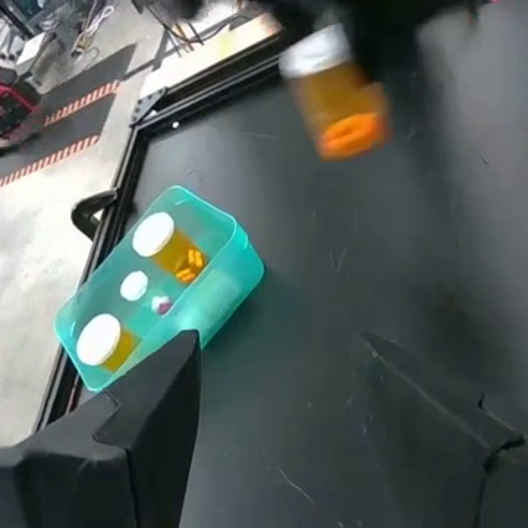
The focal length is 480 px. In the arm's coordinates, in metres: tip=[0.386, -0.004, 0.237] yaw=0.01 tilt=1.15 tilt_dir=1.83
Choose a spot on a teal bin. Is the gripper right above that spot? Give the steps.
Teal bin: pixel (207, 299)
Where the gripper would land: below the picture
Gap right in the picture ≈ -0.137 m
Gap up in the picture ≈ 0.189 m
Picture right, in the arm's axes = (cos(yaw), sin(yaw)) = (cos(0.01), sin(0.01)) = (1.000, 0.010)
Picture up, in the arm's axes = (-sin(yaw), cos(yaw)) = (-0.010, 1.000)
Move = gap right * picture right + gap up * picture up = -0.137 * (1.000, 0.010) + 0.189 * (-0.010, 1.000) = (-0.139, 0.188) m
Goal = tip + move = (0.386, -0.004) + (-0.139, 0.188) = (0.247, 0.184) m
Length of the move = sqrt((-0.139)^2 + 0.188^2) = 0.234 m
Lined up (within 0.02 m)? 0.234 >= 0.02, so no
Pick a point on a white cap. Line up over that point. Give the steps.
White cap: pixel (154, 229)
Where the gripper would land: below the picture
Gap right in the picture ≈ -0.179 m
Gap up in the picture ≈ 0.269 m
Picture right, in the arm's axes = (cos(yaw), sin(yaw)) = (cos(0.01), sin(0.01)) = (1.000, 0.010)
Picture up, in the arm's axes = (-sin(yaw), cos(yaw)) = (-0.010, 1.000)
Move = gap right * picture right + gap up * picture up = -0.179 * (1.000, 0.010) + 0.269 * (-0.010, 1.000) = (-0.182, 0.267) m
Goal = tip + move = (0.386, -0.004) + (-0.182, 0.267) = (0.204, 0.263) m
Length of the move = sqrt((-0.182)^2 + 0.267^2) = 0.323 m
Lined up to begin with (within 0.02 m)? 0.323 >= 0.02, so no
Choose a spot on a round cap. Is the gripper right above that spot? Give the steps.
Round cap: pixel (135, 283)
Where the gripper would land: below the picture
Gap right in the picture ≈ -0.202 m
Gap up in the picture ≈ 0.219 m
Picture right, in the arm's axes = (cos(yaw), sin(yaw)) = (cos(0.01), sin(0.01)) = (1.000, 0.010)
Picture up, in the arm's axes = (-sin(yaw), cos(yaw)) = (-0.010, 1.000)
Move = gap right * picture right + gap up * picture up = -0.202 * (1.000, 0.010) + 0.219 * (-0.010, 1.000) = (-0.204, 0.217) m
Goal = tip + move = (0.386, -0.004) + (-0.204, 0.217) = (0.182, 0.213) m
Length of the move = sqrt((-0.204)^2 + 0.217^2) = 0.298 m
Lined up (within 0.02 m)? 0.298 >= 0.02, so no
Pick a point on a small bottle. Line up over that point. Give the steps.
Small bottle: pixel (106, 343)
Where the gripper would land: below the picture
Gap right in the picture ≈ -0.224 m
Gap up in the picture ≈ 0.162 m
Picture right, in the arm's axes = (cos(yaw), sin(yaw)) = (cos(0.01), sin(0.01)) = (1.000, 0.010)
Picture up, in the arm's axes = (-sin(yaw), cos(yaw)) = (-0.010, 1.000)
Move = gap right * picture right + gap up * picture up = -0.224 * (1.000, 0.010) + 0.162 * (-0.010, 1.000) = (-0.226, 0.160) m
Goal = tip + move = (0.386, -0.004) + (-0.226, 0.160) = (0.160, 0.156) m
Length of the move = sqrt((-0.226)^2 + 0.160^2) = 0.277 m
Lined up to begin with (within 0.02 m)? 0.277 >= 0.02, so no
